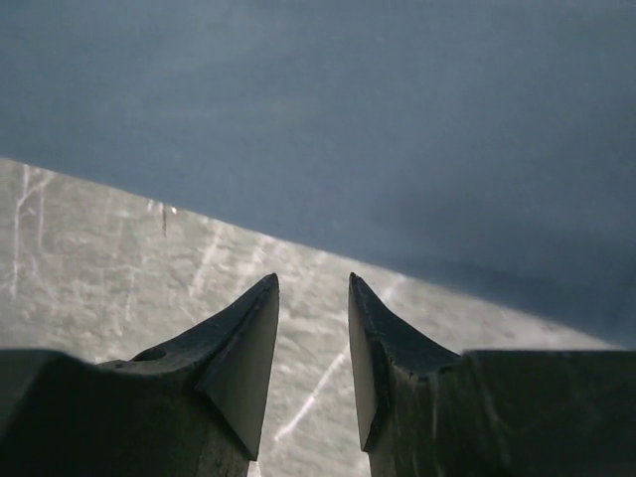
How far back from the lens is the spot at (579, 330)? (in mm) approximately 169 millimeters
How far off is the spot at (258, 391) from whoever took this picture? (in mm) approximately 113 millimeters
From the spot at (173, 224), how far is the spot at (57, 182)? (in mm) approximately 115 millimeters
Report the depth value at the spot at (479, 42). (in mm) approximately 153 millimeters
